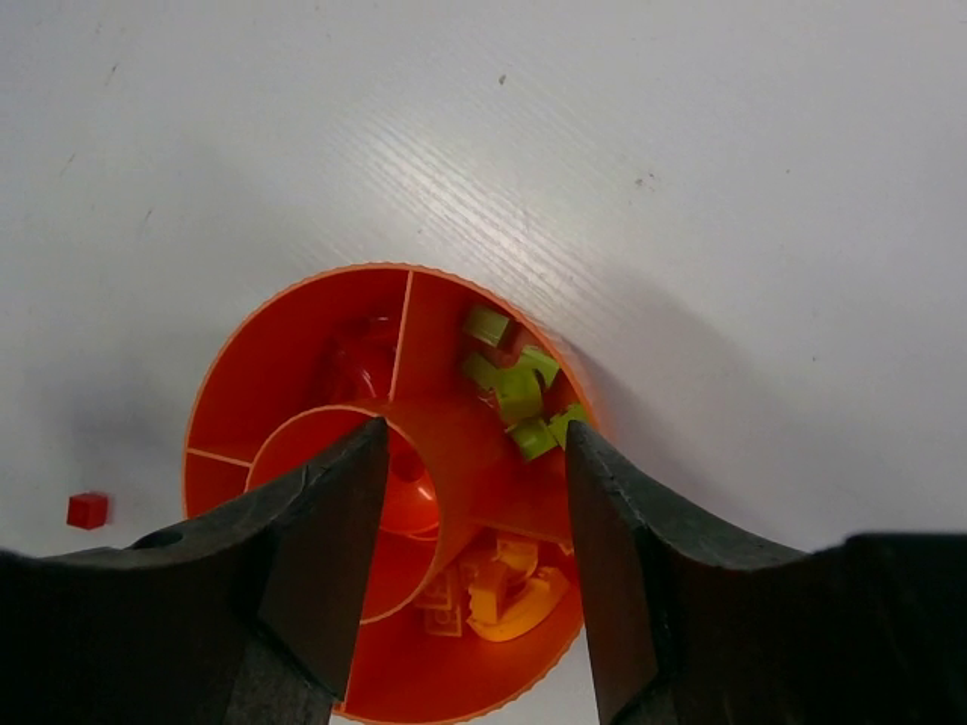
After a quarter turn clockwise, is the red lego at (85, 506) above or below the green lego at (488, 325)?
(A) above
(B) below

A

If a hook dragged the red lego at (85, 506) horizontally until it reached the nearer side edge of the picture, would it move left or right?
(A) right
(B) left

B

